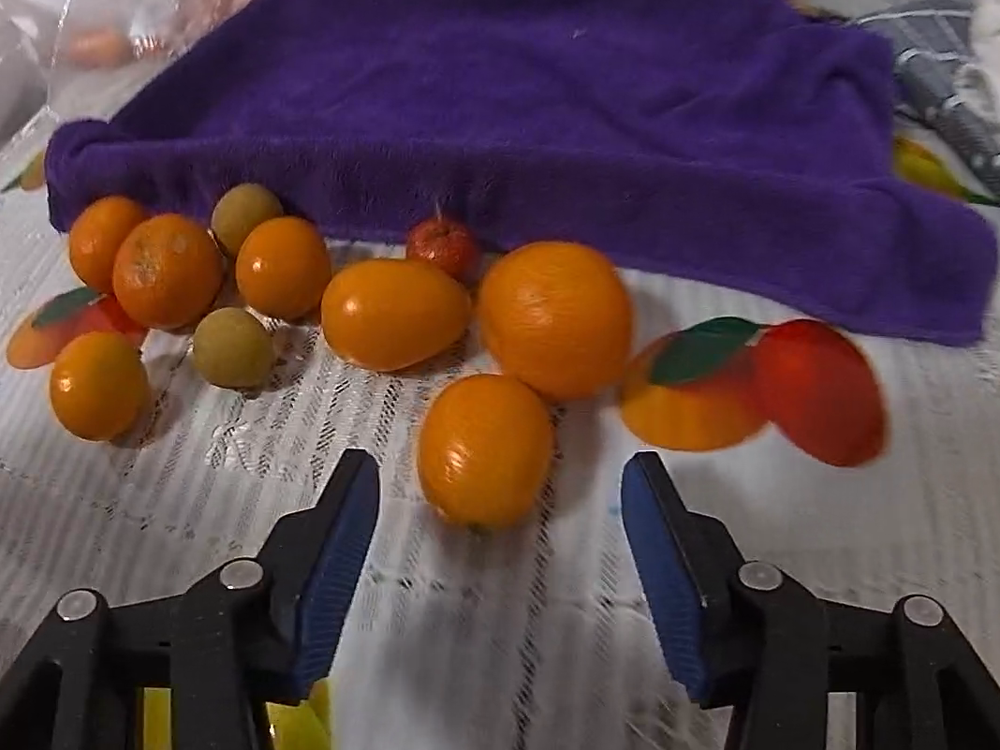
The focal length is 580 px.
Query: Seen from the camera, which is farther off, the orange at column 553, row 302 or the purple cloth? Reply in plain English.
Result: The purple cloth is farther.
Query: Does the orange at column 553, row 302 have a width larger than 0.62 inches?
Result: yep
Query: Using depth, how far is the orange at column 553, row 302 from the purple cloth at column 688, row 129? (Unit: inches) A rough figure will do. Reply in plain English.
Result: Estimated: 6 inches.
